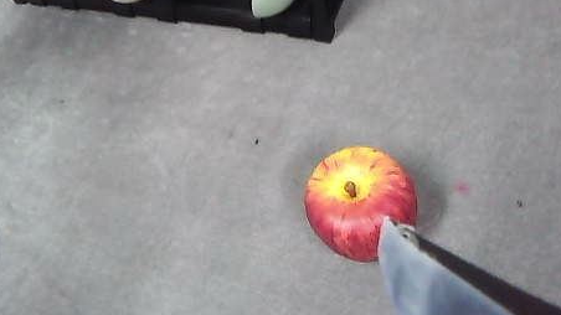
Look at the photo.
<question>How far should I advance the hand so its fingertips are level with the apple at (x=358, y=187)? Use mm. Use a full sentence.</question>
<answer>The approach depth from the fingertips to the apple at (x=358, y=187) is about 206 millimeters.</answer>
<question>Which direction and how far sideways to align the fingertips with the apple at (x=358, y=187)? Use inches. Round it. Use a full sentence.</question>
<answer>The lateral move that lines the hand up with the apple at (x=358, y=187) is 4 inches to the right.</answer>
